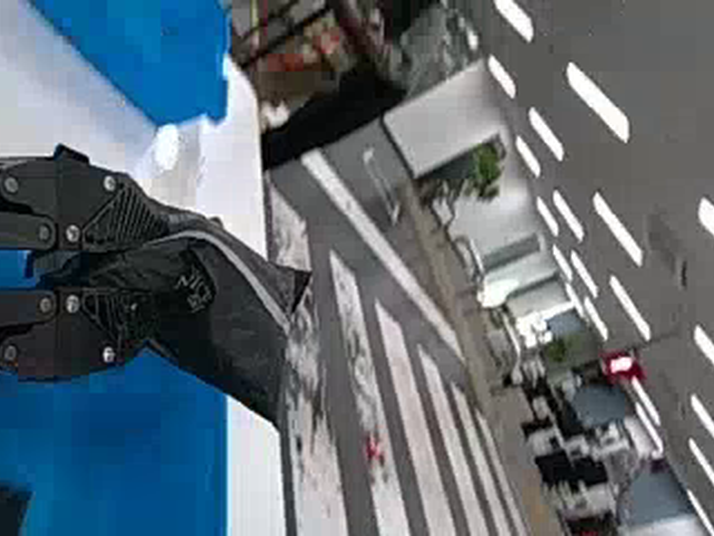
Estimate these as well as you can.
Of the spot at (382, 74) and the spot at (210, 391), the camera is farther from the spot at (382, 74).
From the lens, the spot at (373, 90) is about 202 centimetres away.
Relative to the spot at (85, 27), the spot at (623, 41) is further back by 373 centimetres.
